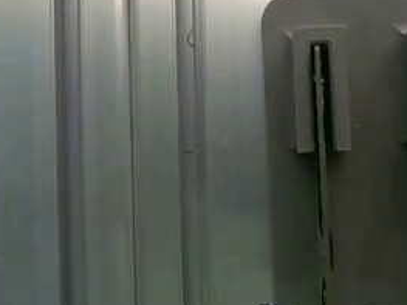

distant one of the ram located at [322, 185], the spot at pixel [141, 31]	The spot at pixel [141, 31].
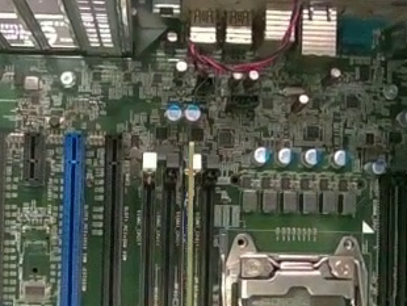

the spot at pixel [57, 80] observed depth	27.1 cm.
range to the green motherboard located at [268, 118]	28.1 cm.
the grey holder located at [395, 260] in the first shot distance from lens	18.7 cm.
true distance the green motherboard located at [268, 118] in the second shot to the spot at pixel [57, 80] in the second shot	11.3 cm.
